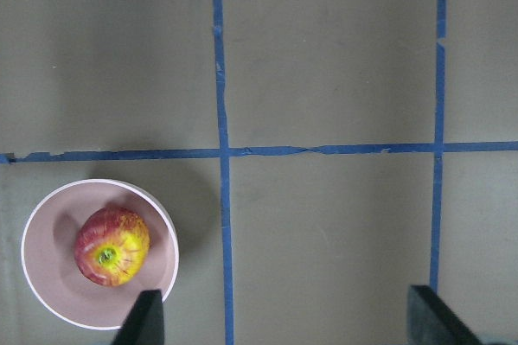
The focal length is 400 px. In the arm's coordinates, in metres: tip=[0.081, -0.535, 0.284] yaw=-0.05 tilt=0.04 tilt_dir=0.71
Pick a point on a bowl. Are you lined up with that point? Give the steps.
Bowl: at (86, 303)
Where the gripper would land: (257, 188)
Error right in the picture ≈ -0.179 m
Error up in the picture ≈ -0.111 m
Picture right, in the arm's axes = (cos(yaw), sin(yaw)) = (cos(-0.05), sin(-0.05)) = (0.999, -0.050)
Picture up, in the arm's axes = (-sin(yaw), cos(yaw)) = (0.050, 0.999)
Move = error right × picture right + error up × picture up = -0.179 × (0.999, -0.050) + (-0.111) × (0.050, 0.999) = (-0.184, -0.102) m
New position = tip + move = (0.081, -0.535) + (-0.184, -0.102) = (-0.103, -0.637) m
Length of the move = √((-0.184)² + (-0.102)²) = 0.210 m
Lined up (within 0.02 m)? 0.210 ≥ 0.02, so no
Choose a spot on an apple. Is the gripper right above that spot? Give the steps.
Apple: at (111, 247)
Where the gripper would land: (257, 188)
Error right in the picture ≈ -0.145 m
Error up in the picture ≈ -0.046 m
Picture right, in the arm's axes = (cos(yaw), sin(yaw)) = (cos(-0.05), sin(-0.05)) = (0.999, -0.050)
Picture up, in the arm's axes = (-sin(yaw), cos(yaw)) = (0.050, 0.999)
Move = error right × picture right + error up × picture up = -0.145 × (0.999, -0.050) + (-0.046) × (0.050, 0.999) = (-0.147, -0.039) m
New position = tip + move = (0.081, -0.535) + (-0.147, -0.039) = (-0.066, -0.574) m
Length of the move = √((-0.147)² + (-0.039)²) = 0.152 m
Lined up (within 0.02 m)? 0.152 ≥ 0.02, so no
